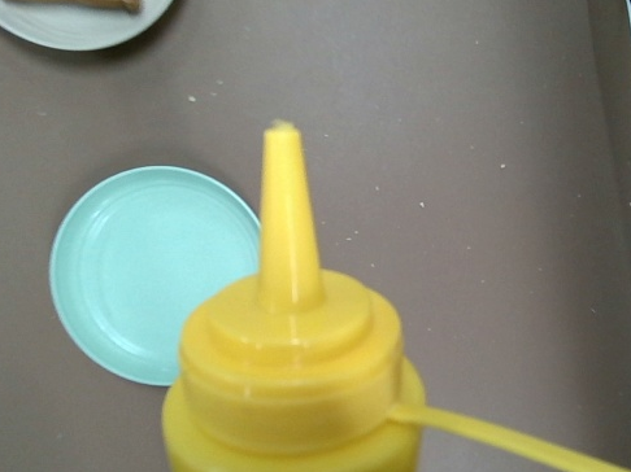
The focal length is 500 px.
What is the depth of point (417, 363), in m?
0.505
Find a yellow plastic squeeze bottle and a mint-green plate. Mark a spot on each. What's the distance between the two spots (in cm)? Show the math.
Yellow plastic squeeze bottle: at (292, 467), depth: about 8.2 cm
Mint-green plate: at (160, 235), depth: about 46.4 cm
Gap in the image plane: about 18.4 cm
Depth gap = 46.4 - 8.2 = 38.2 cm
Distance = sqrt(gap in the image plane^2 + depth gap^2) = sqrt(18.4^2 + 38.2^2) = 42.4 cm
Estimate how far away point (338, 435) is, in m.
0.084
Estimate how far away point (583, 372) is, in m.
0.521
